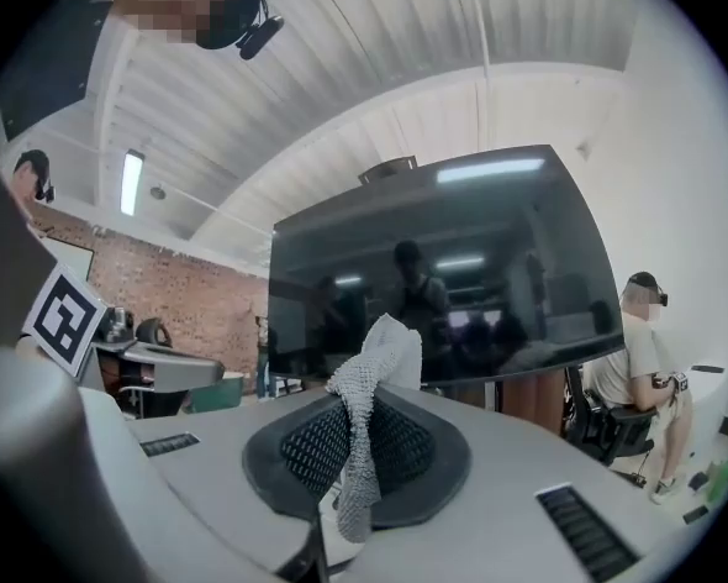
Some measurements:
Query: please estimate depth for pixel (268, 145)
Result: 4.9 feet, roughly.
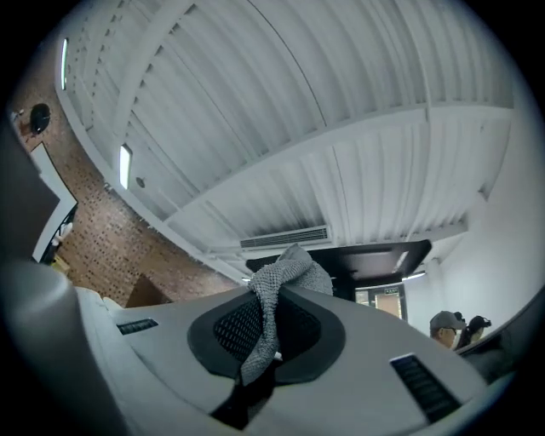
Query: please estimate depth for pixel (191, 206)
Result: 6.8 feet, roughly.
